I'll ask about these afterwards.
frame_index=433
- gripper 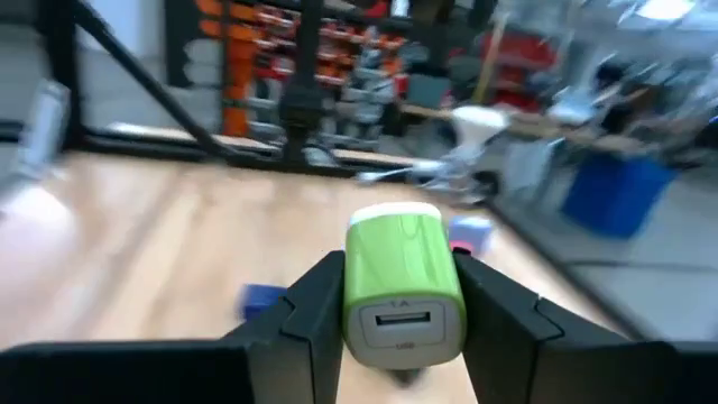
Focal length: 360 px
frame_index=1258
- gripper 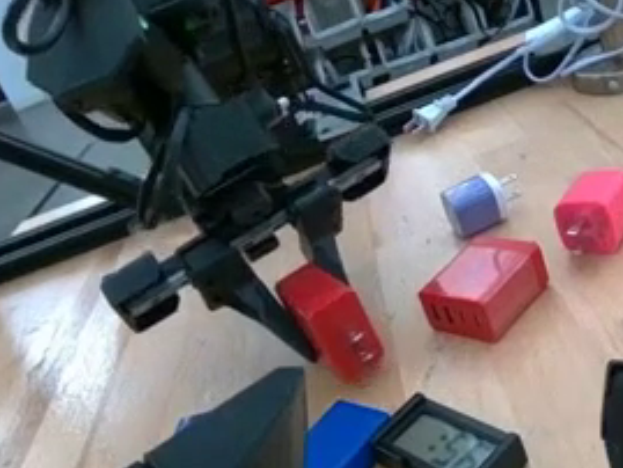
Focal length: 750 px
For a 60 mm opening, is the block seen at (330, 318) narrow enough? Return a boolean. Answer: True
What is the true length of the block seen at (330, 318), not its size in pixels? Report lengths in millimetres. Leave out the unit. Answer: 69
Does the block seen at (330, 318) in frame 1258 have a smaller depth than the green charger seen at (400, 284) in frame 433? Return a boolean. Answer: False
